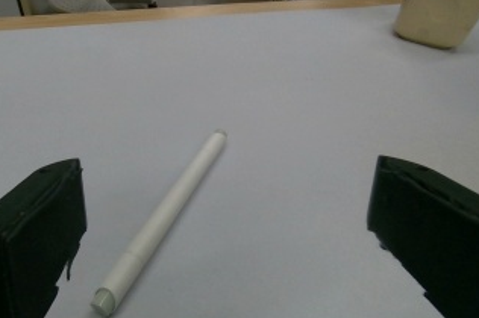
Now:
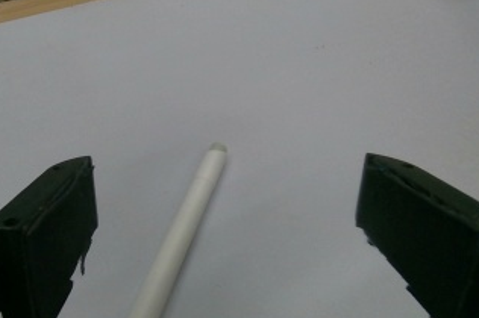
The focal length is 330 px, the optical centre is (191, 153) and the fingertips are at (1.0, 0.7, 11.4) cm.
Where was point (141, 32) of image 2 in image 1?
[165, 49]
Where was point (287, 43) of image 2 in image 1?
[283, 71]
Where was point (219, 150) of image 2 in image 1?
[221, 134]
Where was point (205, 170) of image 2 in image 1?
[209, 143]
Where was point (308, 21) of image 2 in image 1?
[303, 59]
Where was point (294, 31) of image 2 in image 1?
[291, 64]
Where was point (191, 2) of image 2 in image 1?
[208, 33]
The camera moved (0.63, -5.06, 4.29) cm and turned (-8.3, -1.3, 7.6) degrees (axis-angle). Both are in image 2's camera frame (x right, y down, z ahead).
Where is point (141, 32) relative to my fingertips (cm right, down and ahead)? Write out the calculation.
Same point in image 1: (165, 49)
Lens distortion: small
Without the rotation = (165, 49) rotated by (8.3, 1.3, -7.6) degrees = (154, -2)
Parallax in y = -2 − 32 = -34 px
Pixels from centre = -2 − 153 = -155 px
Depth = (focal length × move down − pixels from centre × move ahead) / parallax = (330 × (-5.06) − (-155) × 4.29) / (-34) = (-1669.8 − (-664.95)) / (-34) = -1004.85 / (-34) = 29.6 cm
Right of the camera = (x − centre x) × depth / focal length = (141 − 191) × 29.6 / 330 = -4.5 cm
Down from the camera = (y − centre y) × depth / focal length = (32 − 153) × 29.6 / 330 = -10.9 cm
From the fingertips = (right, down, depth) − fingertips = (-4.5, -10.9, 29.6) − (1.0, 0.7, 11.4) = (-5.5, -11.6, 18.2) cm
Is that point where the fingertips would close? no
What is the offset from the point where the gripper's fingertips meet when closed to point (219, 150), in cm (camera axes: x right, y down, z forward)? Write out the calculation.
Same point in image 1: (221, 134)
Lens distortion: small
Without the rotation = (221, 134) rotated by (8.3, 1.3, -7.6) degrees = (223, 81)
Parallax in y = 81 − 150 = -69 px
Pixels from centre = 81 − 153 = -72 px
Depth = (focal length × move down − pixels from centre × move ahead) / parallax = (330 × (-5.06) − (-72) × 4.29) / (-69) = (-1669.8 − (-308.88)) / (-69) = -1360.92 / (-69) = 19.7 cm
Right of the camera = (x − centre x) × depth / focal length = (219 − 191) × 19.7 / 330 = 1.7 cm
Down from the camera = (y − centre y) × depth / focal length = (150 − 153) × 19.7 / 330 = -0.2 cm
From the fingertips = (right, down, depth) − fingertips = (1.7, -0.2, 19.7) − (1.0, 0.7, 11.4) = (0.7, -0.9, 8.3) cm
Is that point where the fingertips would close? no
